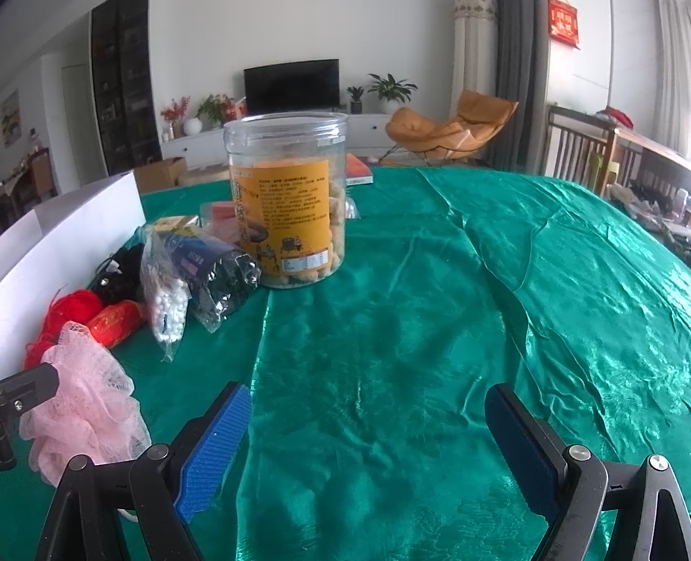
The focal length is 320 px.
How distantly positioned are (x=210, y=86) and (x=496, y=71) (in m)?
2.598

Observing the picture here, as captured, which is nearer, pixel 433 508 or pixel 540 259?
pixel 433 508

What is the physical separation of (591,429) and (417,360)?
14.1cm

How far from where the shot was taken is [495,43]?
6.233 feet

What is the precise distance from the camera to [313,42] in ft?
7.421

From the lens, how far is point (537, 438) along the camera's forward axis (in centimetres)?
6.6

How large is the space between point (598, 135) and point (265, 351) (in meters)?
2.404

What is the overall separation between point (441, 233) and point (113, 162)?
371.9 cm

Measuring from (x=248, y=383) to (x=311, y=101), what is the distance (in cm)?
293.6

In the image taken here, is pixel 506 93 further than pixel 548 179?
Yes

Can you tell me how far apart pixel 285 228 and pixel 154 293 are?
0.410 feet

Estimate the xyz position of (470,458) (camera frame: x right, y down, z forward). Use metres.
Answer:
(0.071, 0.103, 0.152)

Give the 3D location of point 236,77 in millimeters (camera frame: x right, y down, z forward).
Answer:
(-1044, -1913, 2404)

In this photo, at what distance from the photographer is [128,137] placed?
249.7 centimetres

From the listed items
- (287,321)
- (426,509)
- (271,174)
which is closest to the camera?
(426,509)

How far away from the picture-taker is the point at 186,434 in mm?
74

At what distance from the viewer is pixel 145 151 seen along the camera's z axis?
261.0cm

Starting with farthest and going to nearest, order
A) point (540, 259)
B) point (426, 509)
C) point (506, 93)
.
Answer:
1. point (506, 93)
2. point (540, 259)
3. point (426, 509)

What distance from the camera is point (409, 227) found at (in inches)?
15.44

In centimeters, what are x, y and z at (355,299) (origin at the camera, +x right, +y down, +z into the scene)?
(0.9, 1.7, 28.0)

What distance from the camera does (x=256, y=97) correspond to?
2519mm

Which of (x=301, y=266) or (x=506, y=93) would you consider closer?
(x=301, y=266)

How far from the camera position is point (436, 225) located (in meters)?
0.395
